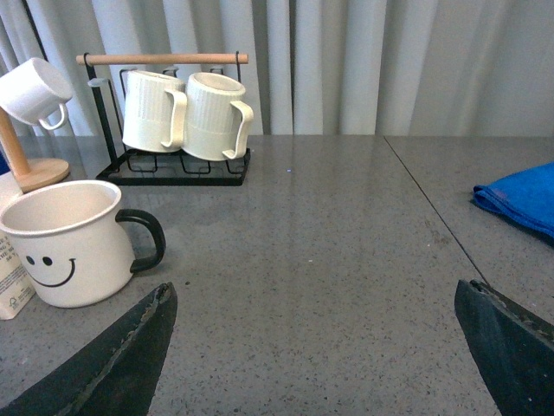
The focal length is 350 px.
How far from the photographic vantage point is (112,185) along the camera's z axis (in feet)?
1.046

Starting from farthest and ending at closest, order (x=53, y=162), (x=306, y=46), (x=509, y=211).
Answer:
(x=306, y=46), (x=53, y=162), (x=509, y=211)

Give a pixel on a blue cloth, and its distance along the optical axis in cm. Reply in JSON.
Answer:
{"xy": [519, 202], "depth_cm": 42.2}

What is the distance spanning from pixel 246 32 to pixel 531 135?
63.5 centimetres

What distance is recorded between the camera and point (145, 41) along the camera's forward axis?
0.663 meters

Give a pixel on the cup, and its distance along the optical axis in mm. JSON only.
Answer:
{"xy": [73, 243], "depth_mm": 271}

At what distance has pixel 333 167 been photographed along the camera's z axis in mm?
580

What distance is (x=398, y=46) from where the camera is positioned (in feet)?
2.142

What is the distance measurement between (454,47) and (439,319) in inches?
23.22

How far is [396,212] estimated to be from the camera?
44.8 cm

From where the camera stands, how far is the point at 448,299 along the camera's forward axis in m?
0.313

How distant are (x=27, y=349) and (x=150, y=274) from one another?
4.42 inches

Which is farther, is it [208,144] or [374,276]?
[208,144]

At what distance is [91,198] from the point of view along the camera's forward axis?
32.9 cm

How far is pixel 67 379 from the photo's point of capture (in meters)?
0.064

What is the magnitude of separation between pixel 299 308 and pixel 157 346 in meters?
0.231

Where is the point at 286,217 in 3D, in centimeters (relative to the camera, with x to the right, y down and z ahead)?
(1.1, 0.7, 43.8)

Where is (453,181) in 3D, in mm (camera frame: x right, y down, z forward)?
(271, -47, 528)

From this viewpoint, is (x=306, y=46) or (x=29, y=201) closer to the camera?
(x=29, y=201)
